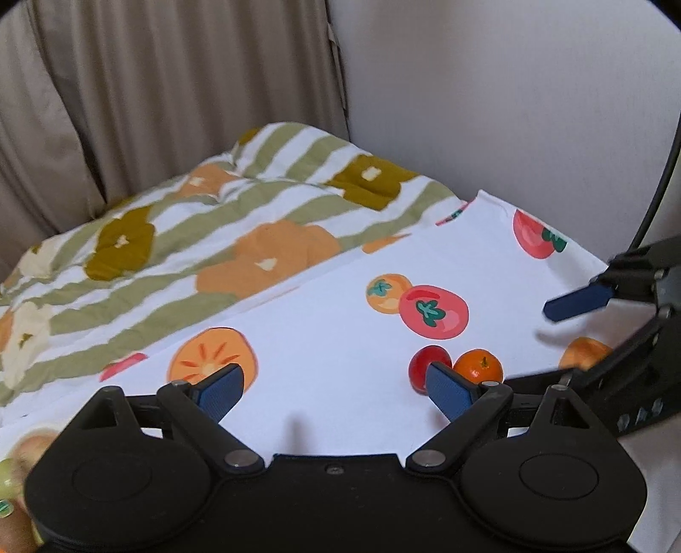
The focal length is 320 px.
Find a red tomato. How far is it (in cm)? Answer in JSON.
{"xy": [436, 314], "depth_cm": 26.0}
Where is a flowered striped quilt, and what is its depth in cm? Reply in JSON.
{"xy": [294, 198], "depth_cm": 70.1}
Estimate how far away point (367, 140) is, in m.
1.21
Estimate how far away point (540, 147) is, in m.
0.58
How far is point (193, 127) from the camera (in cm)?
99.1
